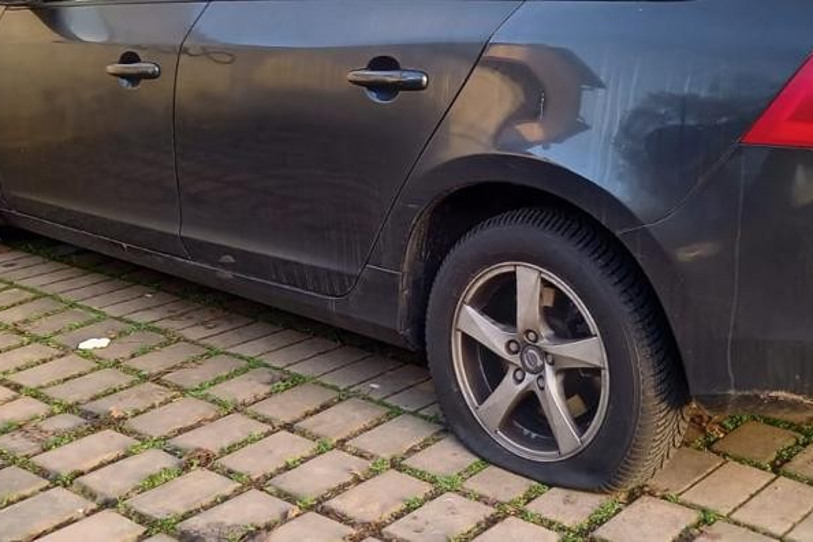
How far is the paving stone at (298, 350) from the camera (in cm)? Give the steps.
Edges: (257, 358), (339, 344)
Real size ≈ 27.1 cm
Size in pixels = sqrt((339 - 257)^2 + (358 - 344)^2) = 83 px
Focal length ≈ 1230 px
Depth = focal length * real size / size in pixels = 1230 * 27.1 / 83 = 401.6 cm
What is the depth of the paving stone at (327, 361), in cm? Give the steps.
Edges: (286, 369), (369, 354)
Real size ≈ 26.7 cm
Size in pixels = sqrt((369 - 286)^2 + (369 - 354)^2) = 84 px
Depth = focal length * real size / size in pixels = 1230 * 26.7 / 84 = 391.0 cm
